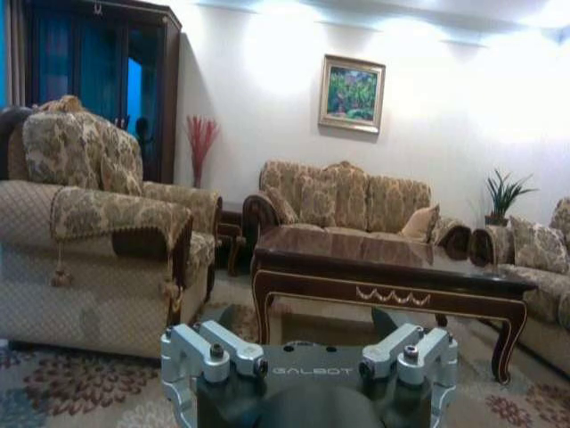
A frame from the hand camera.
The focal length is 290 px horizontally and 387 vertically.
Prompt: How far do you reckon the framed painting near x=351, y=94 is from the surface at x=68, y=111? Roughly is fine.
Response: ~10 feet

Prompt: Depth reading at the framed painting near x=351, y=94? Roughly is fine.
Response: ~12 feet

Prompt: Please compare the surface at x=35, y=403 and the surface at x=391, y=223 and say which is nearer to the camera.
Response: the surface at x=35, y=403

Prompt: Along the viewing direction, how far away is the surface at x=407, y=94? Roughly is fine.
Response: ~12 feet

